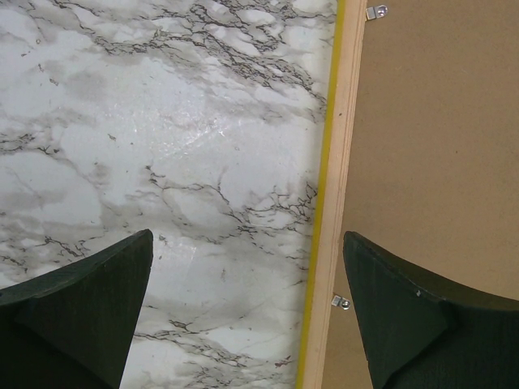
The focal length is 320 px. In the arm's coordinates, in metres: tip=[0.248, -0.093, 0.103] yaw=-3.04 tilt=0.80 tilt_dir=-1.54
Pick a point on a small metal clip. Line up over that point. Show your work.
Small metal clip: pixel (374, 12)
Going straight down, the gripper lands at: (244, 214)
Error right in the image ≈ 0.091 m
Error up in the image ≈ 0.143 m
Image right, in the arm's axes = (cos(yaw), sin(yaw)) = (cos(-3.04), sin(-3.04)) = (-0.995, -0.101)
Image up, in the arm's axes = (-sin(yaw), cos(yaw)) = (0.101, -0.995)
Move = error right × image right + error up × image up = 0.091 × (-0.995, -0.101) + 0.143 × (0.101, -0.995) = (-0.076, -0.151) m
New position = tip + move = (0.248, -0.093) + (-0.076, -0.151) = (0.172, -0.244) m
Length of the move = √((-0.076)² + (-0.151)²) = 0.169 m
Lined up before moving (within 0.02 m)? 0.169 ≥ 0.02, so no
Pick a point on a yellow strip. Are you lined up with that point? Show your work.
Yellow strip: pixel (314, 241)
Going straight down, the gripper lands at: (244, 214)
Error right in the image ≈ 0.052 m
Error up in the image ≈ -0.020 m
Image right, in the arm's axes = (cos(yaw), sin(yaw)) = (cos(-3.04), sin(-3.04)) = (-0.995, -0.101)
Image up, in the arm's axes = (-sin(yaw), cos(yaw)) = (0.101, -0.995)
Move = error right × image right + error up × image up = 0.052 × (-0.995, -0.101) + (-0.020) × (0.101, -0.995) = (-0.054, 0.015) m
New position = tip + move = (0.248, -0.093) + (-0.054, 0.015) = (0.194, -0.078) m
Length of the move = √((-0.054)² + 0.015²) = 0.056 m
Lined up (within 0.02 m)? 0.056 ≥ 0.02, so no
